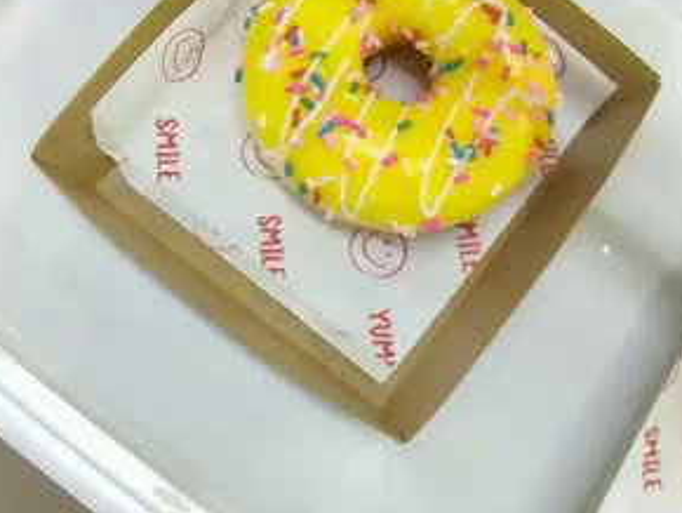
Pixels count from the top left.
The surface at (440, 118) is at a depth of 23.7 centimeters.
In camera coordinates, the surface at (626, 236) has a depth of 27.0 centimeters.
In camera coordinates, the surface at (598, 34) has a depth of 25.9 centimeters.
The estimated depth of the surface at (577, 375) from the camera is 25.7 centimeters.
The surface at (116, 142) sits 25.2 centimeters from the camera.
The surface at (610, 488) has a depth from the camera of 23.3 centimeters.
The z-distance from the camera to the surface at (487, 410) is 25.1 centimeters.
